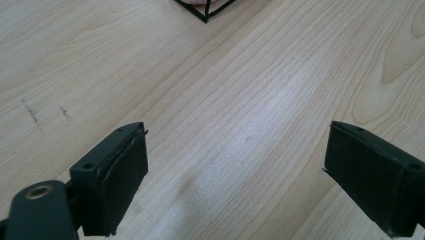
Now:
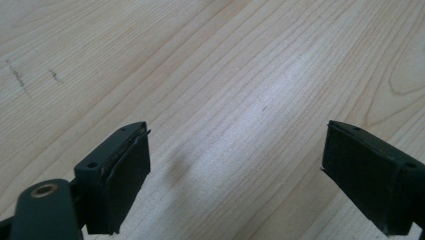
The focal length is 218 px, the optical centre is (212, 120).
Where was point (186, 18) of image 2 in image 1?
[180, 61]
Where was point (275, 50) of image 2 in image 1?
[255, 88]
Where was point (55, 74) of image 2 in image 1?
[65, 111]
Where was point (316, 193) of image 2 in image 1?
[293, 212]
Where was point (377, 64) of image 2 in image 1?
[341, 98]
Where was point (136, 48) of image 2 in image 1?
[137, 87]
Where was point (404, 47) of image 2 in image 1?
[362, 84]
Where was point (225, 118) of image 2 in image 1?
[213, 148]
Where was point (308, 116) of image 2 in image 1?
[284, 144]
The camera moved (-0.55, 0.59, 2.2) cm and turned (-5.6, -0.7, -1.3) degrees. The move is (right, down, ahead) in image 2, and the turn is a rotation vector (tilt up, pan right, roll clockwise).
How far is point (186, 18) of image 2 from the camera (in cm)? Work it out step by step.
In image 1: (180, 61)
Lens distortion: small
Without the rotation = (180, 61) rotated by (5.6, 0.7, 1.3) degrees = (183, 37)
Shift in y = 37 - 18 = 19 px
Pixels from centre = 37 - 120 = -83 px
Depth = (focal length * move down - pixels from centre * move ahead) / shift = (218 * 0.59 - (-83) * 2.2) / 19 = (128.62 - (-182.6)) / 19 = 311.22 / 19 = 16.4 cm
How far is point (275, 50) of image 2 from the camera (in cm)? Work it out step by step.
In image 1: (255, 88)
Lens distortion: small
Without the rotation = (255, 88) rotated by (5.6, 0.7, 1.3) degrees = (260, 67)
Shift in y = 67 - 50 = 17 px
Pixels from centre = 67 - 120 = -53 px
Depth = (focal length * move down - pixels from centre * move ahead) / shift = (218 * 0.59 - (-53) * 2.2) / 17 = (128.62 - (-116.6)) / 17 = 245.22 / 17 = 14.4 cm
